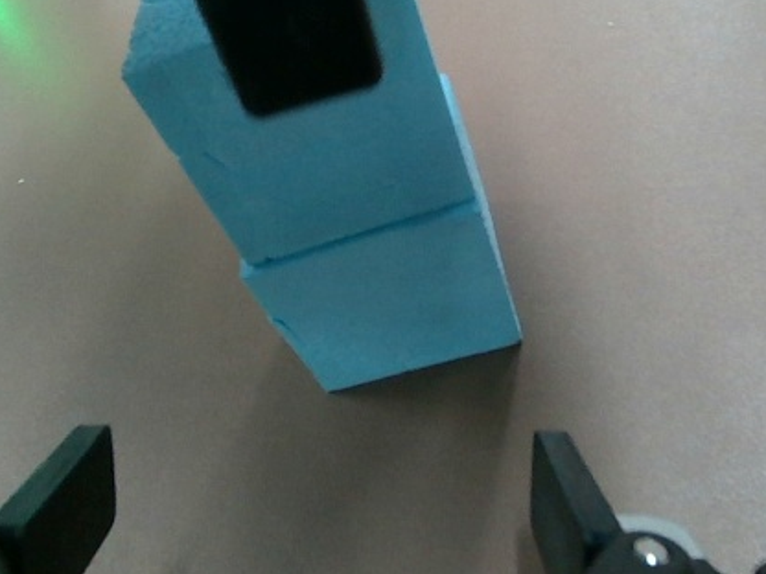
**Q: in the end effector's frame, how should the end effector translate to align with the block at (x=332, y=170)?
(A) 0 cm to the right / 6 cm down
(B) 0 cm to the right / 6 cm up**
B

